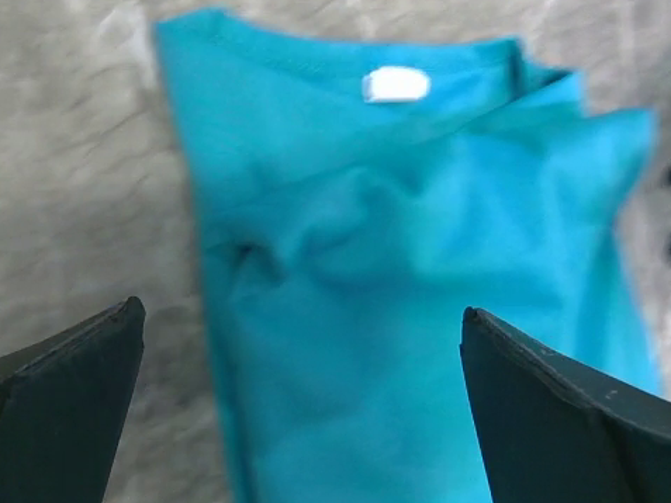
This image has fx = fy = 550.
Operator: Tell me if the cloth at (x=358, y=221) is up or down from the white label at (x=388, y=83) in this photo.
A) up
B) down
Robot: B
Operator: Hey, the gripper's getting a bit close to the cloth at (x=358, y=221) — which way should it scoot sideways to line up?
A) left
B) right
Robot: B
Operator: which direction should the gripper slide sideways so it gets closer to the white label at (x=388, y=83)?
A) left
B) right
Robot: B
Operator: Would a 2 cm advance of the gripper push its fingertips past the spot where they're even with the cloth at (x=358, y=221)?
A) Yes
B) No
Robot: B
